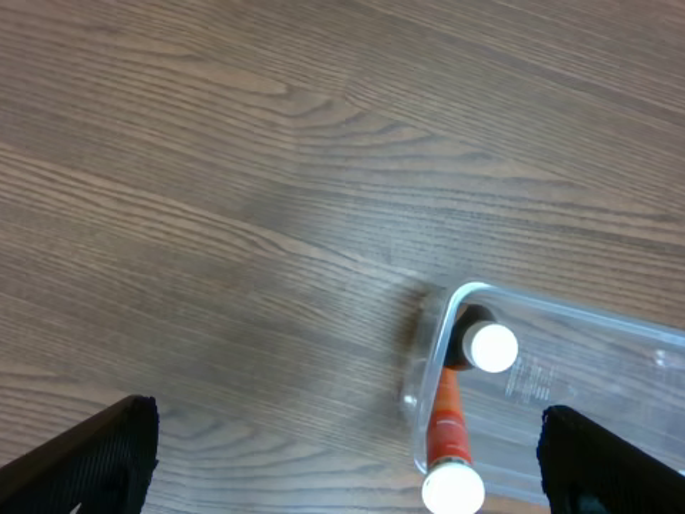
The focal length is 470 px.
the bottle at <483, 347> side relative to gripper (left/right) = right
forward distance from the fingertips along the gripper's pointing direction to the bottle at <483, 347> (cm) = 16.0
